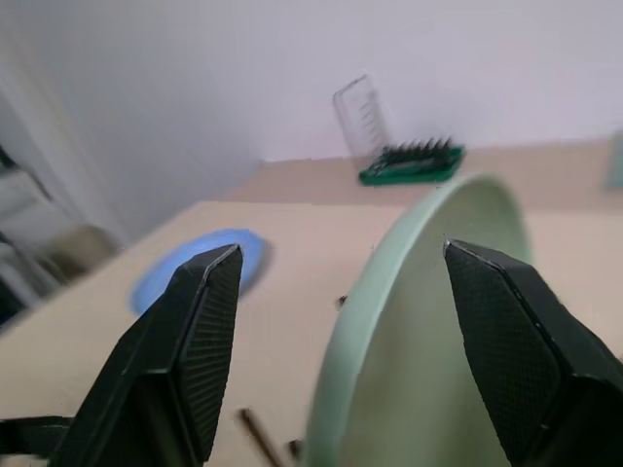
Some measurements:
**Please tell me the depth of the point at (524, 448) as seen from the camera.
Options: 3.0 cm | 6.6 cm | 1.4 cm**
6.6 cm

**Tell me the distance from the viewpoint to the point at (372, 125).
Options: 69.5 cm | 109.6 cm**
69.5 cm

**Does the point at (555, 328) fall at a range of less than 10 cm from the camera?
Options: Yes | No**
Yes

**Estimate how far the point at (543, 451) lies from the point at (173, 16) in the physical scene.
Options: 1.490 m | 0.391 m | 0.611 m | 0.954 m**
0.954 m

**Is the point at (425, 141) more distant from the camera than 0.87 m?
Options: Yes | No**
No

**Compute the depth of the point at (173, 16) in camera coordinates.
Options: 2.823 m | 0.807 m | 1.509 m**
0.807 m

